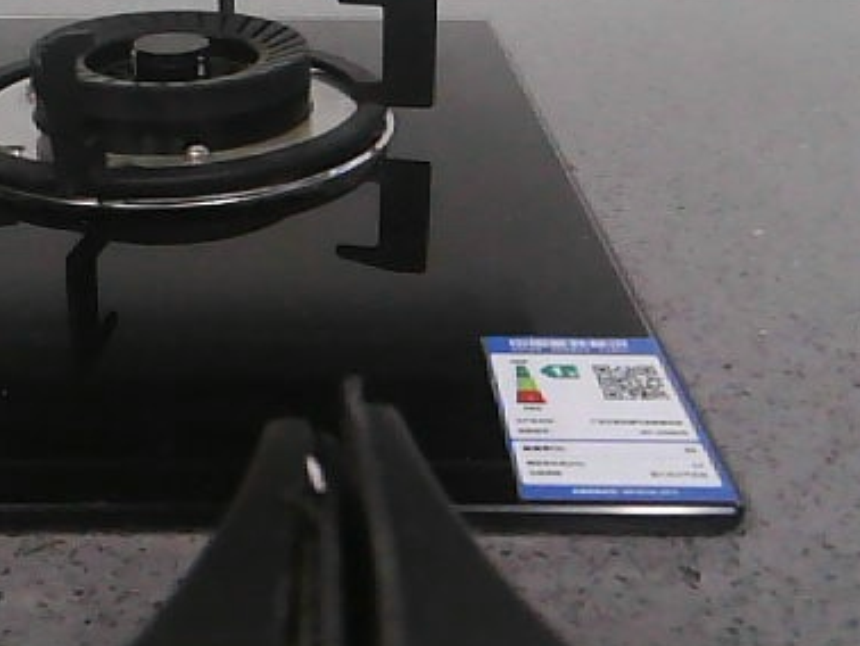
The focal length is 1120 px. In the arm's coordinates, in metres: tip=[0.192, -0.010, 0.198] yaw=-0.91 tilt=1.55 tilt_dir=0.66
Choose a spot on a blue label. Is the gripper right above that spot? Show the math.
Blue label: pixel (606, 417)
Going straight down, the gripper lands: below the image
Offset right in the image ~ 0.062 m
Offset up in the image ~ 0.134 m
Image right, in the arm's axes = (cos(yaw), sin(yaw)) = (cos(-0.91), sin(-0.91)) = (0.614, -0.790)
Image up, in the arm's axes = (-sin(yaw), cos(yaw)) = (0.790, 0.614)
Move = offset right * image right + offset up * image up = 0.062 * (0.614, -0.790) + 0.134 * (0.790, 0.614) = (0.144, 0.033) m
Target = tip + move = (0.192, -0.010) + (0.144, 0.033) = (0.336, 0.023) m
Length of the move = sqrt(0.144**2 + 0.033**2) = 0.148 m
Lined up (within 0.02 m)? 0.148 >= 0.02, so no
